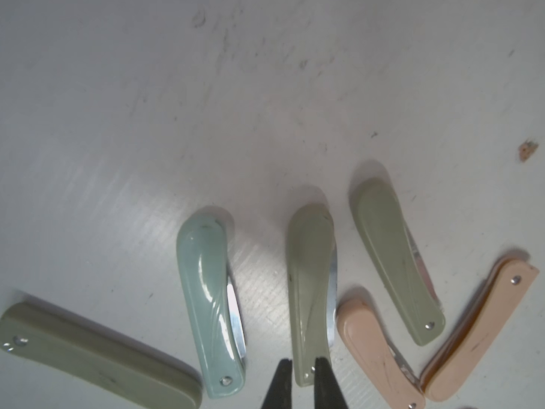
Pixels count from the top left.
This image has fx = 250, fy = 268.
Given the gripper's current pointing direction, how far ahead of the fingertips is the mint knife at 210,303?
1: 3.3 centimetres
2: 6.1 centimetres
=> 1
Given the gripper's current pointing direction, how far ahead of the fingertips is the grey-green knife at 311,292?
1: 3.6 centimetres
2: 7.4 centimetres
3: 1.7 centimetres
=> 1
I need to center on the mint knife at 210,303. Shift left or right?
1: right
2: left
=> 2
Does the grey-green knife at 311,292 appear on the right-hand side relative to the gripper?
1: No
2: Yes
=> 2
